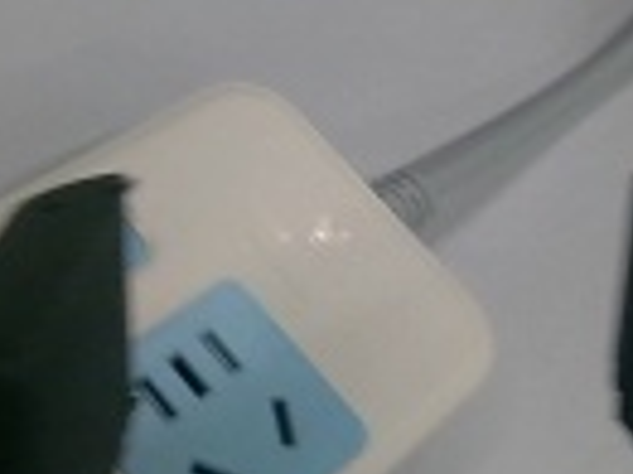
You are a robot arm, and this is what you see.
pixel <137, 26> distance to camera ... 8.9 in
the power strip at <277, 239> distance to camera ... 6.9 in
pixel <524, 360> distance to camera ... 8.5 in
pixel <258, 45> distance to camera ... 9.2 in
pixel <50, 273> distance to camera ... 3.3 in
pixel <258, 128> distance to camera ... 7.3 in
